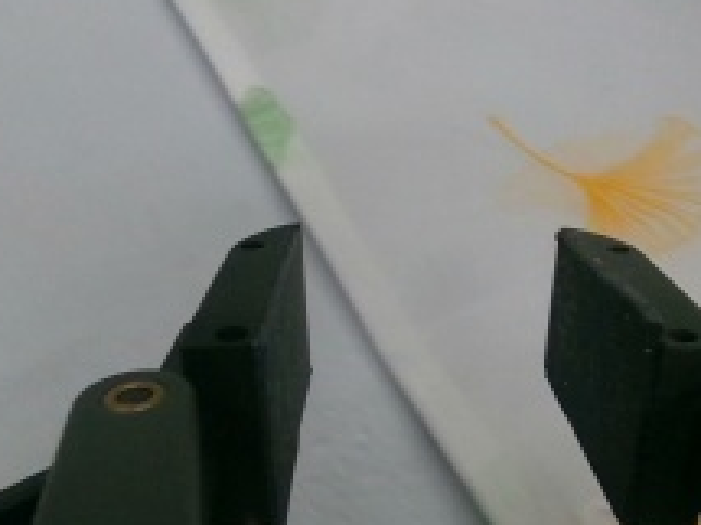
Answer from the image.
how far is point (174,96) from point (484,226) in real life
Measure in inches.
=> 3.7 inches
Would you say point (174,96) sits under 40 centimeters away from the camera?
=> Yes
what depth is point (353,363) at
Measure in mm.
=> 157 millimeters
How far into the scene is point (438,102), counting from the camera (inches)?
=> 7.8 inches
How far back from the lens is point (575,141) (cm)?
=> 19.0 centimeters
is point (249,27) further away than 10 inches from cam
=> No
